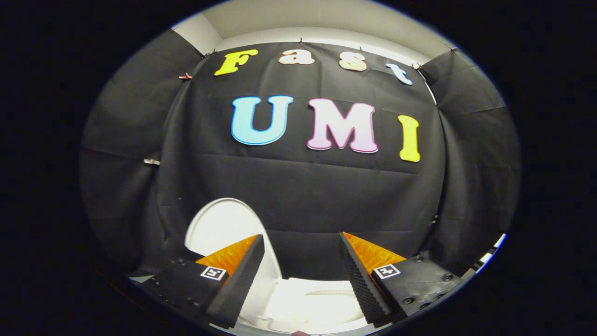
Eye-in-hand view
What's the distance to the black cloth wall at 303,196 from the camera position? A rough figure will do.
0.71 metres
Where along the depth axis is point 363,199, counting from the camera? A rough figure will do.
0.72 metres
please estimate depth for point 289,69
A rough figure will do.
0.74 metres
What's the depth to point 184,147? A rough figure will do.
0.71 metres
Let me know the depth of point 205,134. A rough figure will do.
0.71 metres
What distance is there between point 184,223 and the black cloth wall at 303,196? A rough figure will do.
0.78 metres
